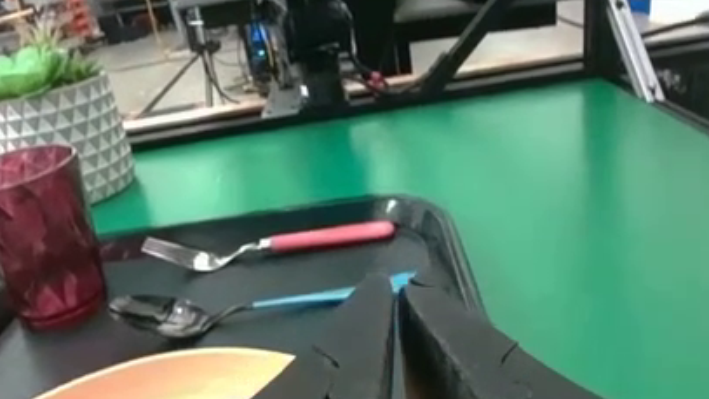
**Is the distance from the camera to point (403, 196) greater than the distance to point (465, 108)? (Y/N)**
N

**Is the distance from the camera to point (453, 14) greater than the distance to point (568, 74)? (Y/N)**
Y

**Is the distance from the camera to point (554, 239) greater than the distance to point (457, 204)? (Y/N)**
N

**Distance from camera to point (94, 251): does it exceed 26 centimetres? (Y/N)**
Y

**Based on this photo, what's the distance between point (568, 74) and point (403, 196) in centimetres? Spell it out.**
Forty-three centimetres

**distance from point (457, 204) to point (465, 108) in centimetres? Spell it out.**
Twenty-eight centimetres

